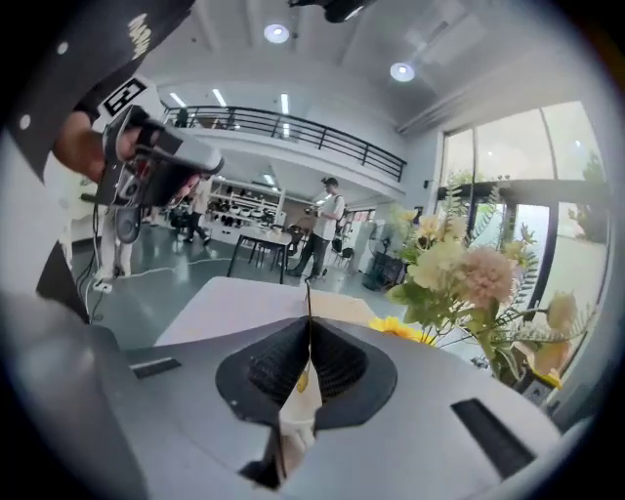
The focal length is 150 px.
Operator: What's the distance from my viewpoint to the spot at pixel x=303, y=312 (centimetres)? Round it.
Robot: About 43 centimetres
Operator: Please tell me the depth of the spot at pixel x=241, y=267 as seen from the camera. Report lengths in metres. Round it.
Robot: About 2.38 metres
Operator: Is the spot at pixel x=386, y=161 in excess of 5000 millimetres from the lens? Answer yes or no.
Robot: No
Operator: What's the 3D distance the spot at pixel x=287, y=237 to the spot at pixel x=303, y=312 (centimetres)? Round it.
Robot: About 163 centimetres
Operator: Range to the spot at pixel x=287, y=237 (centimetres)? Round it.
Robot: About 200 centimetres
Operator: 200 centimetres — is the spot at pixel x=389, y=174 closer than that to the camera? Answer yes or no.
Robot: No
